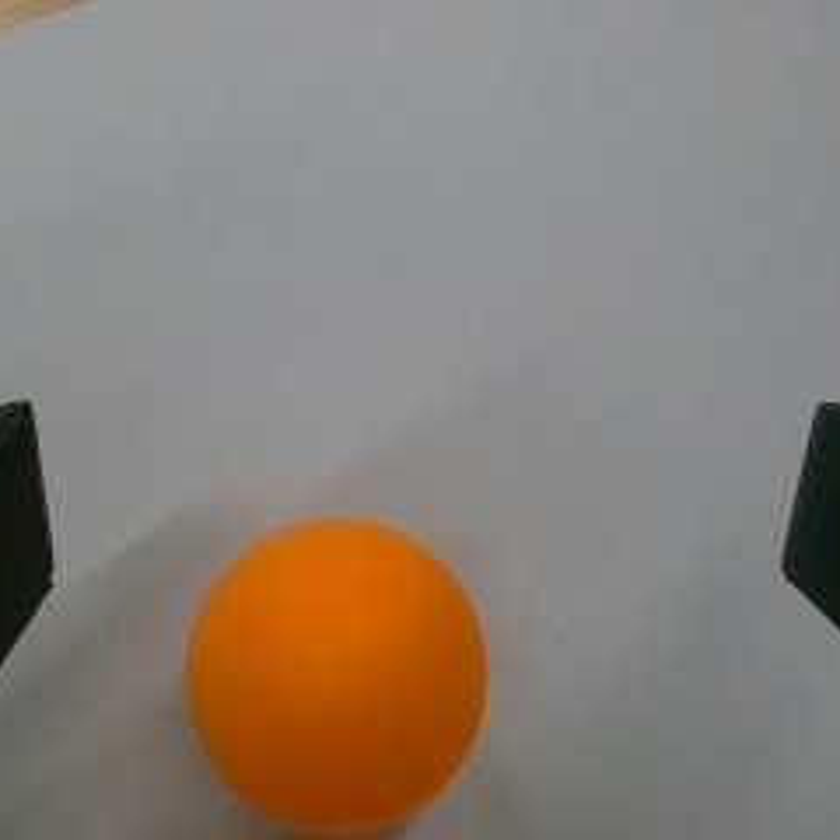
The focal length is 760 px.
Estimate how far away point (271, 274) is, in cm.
16.0
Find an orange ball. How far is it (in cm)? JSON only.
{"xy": [337, 673], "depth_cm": 9.0}
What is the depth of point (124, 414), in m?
0.140
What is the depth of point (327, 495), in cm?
13.8
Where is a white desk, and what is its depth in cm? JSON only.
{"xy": [502, 225], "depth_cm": 17.6}
